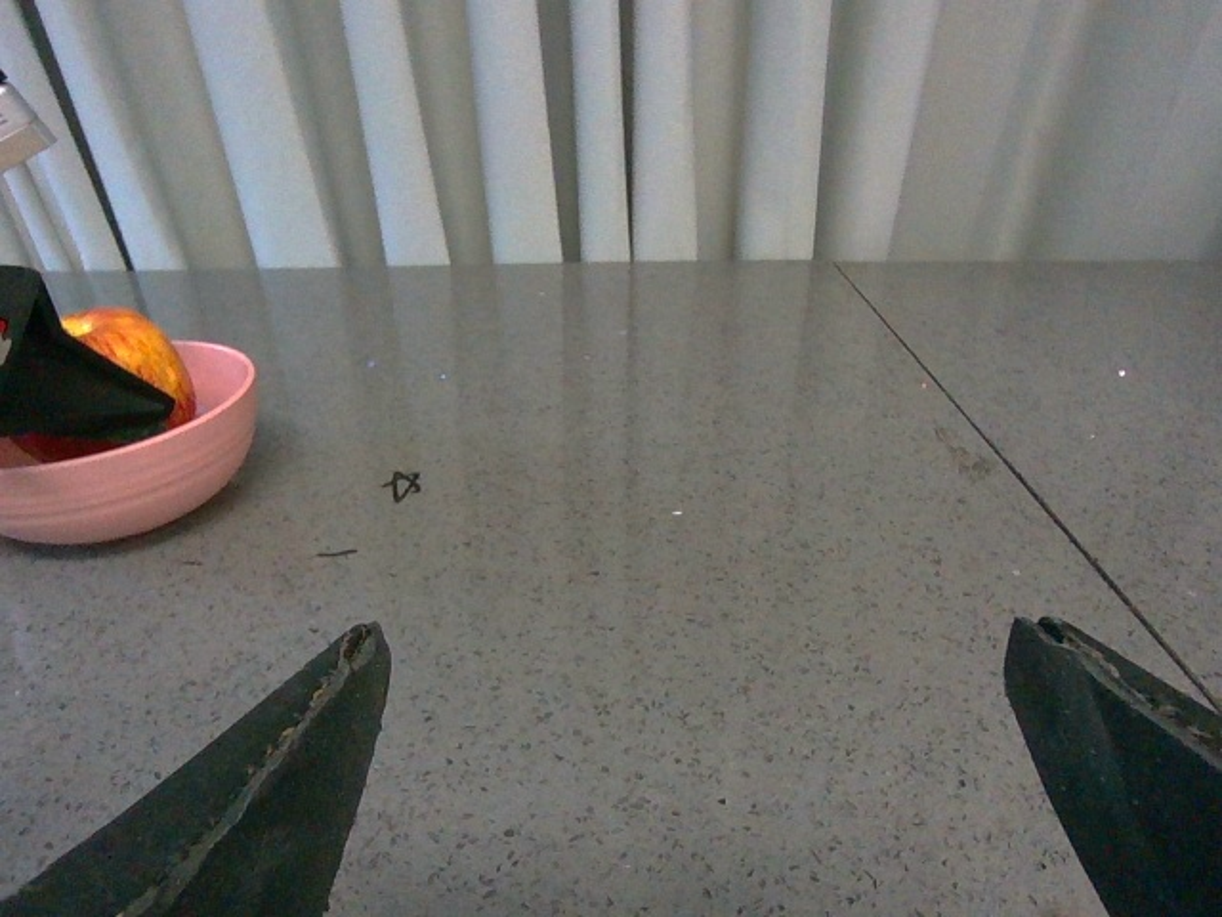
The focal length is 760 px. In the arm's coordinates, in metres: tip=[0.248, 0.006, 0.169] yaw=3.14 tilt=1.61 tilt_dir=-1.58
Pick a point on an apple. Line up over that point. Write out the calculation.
Apple: at (117, 333)
Where the gripper would land: below the image
Gap right in the image ≈ -0.231 m
Gap up in the image ≈ 0.251 m
Image right, in the arm's axes = (cos(yaw), sin(yaw)) = (cos(3.14), sin(3.14)) = (-1.000, 0.002)
Image up, in the arm's axes = (-sin(yaw), cos(yaw)) = (-0.002, -1.000)
Move = gap right × image right + gap up × image up = -0.231 × (-1.000, 0.002) + 0.251 × (-0.002, -1.000) = (0.230, -0.251) m
Goal = tip + move = (0.248, 0.006) + (0.230, -0.251) = (0.478, -0.245) m
Distance to move = √(0.230² + (-0.251)²) = 0.340 m
Lined up before the move (within 0.02 m)? 0.340 ≥ 0.02, so no
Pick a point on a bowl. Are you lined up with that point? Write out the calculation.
Bowl: at (111, 495)
Where the gripper would land: below the image
Gap right in the image ≈ -0.206 m
Gap up in the image ≈ 0.180 m
Image right, in the arm's axes = (cos(yaw), sin(yaw)) = (cos(3.14), sin(3.14)) = (-1.000, 0.002)
Image up, in the arm's axes = (-sin(yaw), cos(yaw)) = (-0.002, -1.000)
Move = gap right × image right + gap up × image up = -0.206 × (-1.000, 0.002) + 0.180 × (-0.002, -1.000) = (0.206, -0.180) m
Goal = tip + move = (0.248, 0.006) + (0.206, -0.180) = (0.454, -0.174) m
Distance to move = √(0.206² + (-0.180)²) = 0.274 m
Lined up (within 0.02 m)? 0.274 ≥ 0.02, so no
